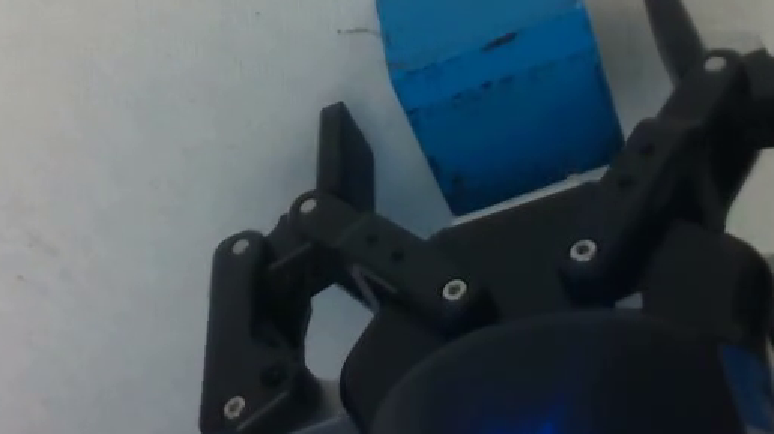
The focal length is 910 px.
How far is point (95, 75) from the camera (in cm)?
27.0
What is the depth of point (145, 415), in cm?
35.8
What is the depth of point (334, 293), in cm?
32.7
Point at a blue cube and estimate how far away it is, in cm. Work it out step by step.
Pixel: (498, 80)
Endpoints: (406, 110), (593, 36)
Apparent size = sqrt((593 - 406)^2 + (110 - 36)^2) = 201 px
Physical size: about 4.8 cm
Depth = focal length * physical size / apparent size = 910 * 4.8 / 201 = 21.7 cm
